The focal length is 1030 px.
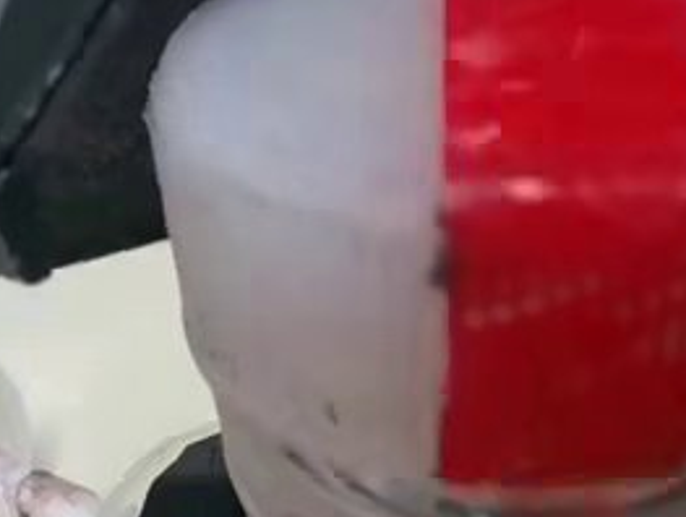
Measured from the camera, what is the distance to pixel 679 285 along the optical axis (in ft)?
0.180

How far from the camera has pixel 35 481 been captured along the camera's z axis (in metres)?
0.278

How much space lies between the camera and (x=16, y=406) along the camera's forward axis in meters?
0.313

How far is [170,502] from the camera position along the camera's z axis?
0.075 m

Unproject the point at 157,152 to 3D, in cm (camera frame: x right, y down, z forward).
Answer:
(-1.0, -0.6, 5.7)

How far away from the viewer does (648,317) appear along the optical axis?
55mm

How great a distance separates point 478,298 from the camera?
2.18 inches

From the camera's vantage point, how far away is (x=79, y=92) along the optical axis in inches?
2.52

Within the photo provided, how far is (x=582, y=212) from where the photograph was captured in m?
0.054

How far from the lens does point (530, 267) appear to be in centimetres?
5.5

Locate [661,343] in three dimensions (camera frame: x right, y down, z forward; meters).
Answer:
(0.017, 0.005, 0.055)
